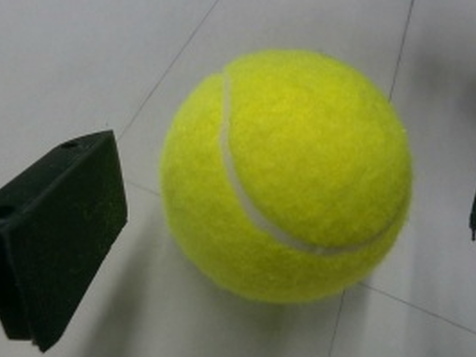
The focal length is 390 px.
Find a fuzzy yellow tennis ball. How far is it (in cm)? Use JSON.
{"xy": [286, 171], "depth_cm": 7.6}
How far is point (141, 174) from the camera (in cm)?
13.3
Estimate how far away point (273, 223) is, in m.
0.077
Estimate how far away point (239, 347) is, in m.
0.115
